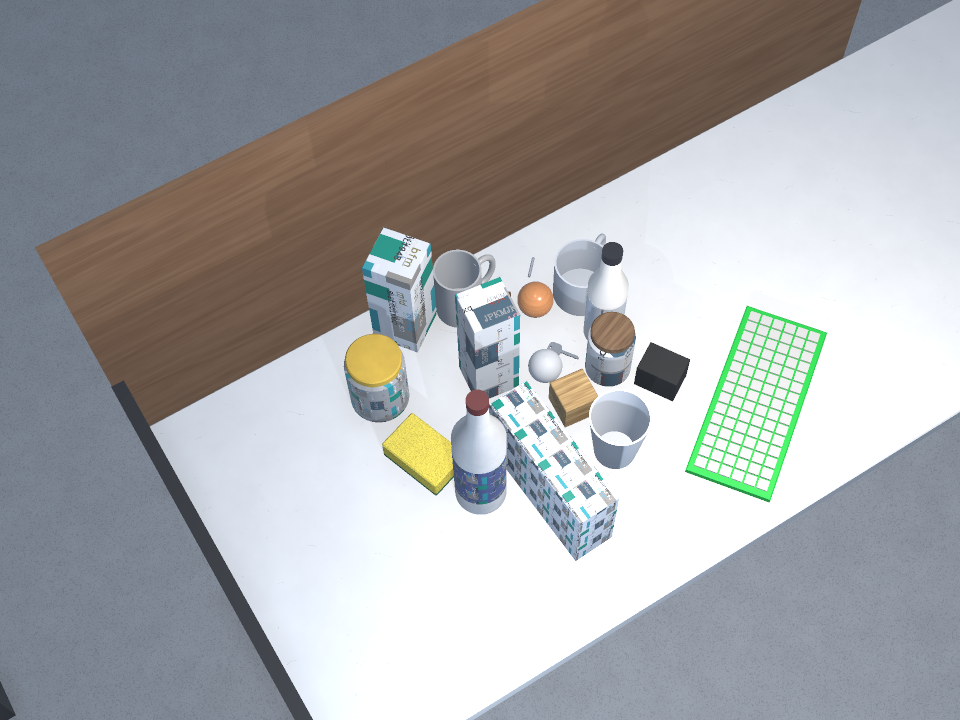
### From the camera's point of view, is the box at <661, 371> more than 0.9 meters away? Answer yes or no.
Yes

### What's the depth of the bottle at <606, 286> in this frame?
2.0 meters

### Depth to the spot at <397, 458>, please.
2.0 meters

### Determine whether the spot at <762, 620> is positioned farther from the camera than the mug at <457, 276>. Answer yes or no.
Yes

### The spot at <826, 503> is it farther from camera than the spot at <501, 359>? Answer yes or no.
Yes

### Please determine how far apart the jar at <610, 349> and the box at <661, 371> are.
0.1 meters

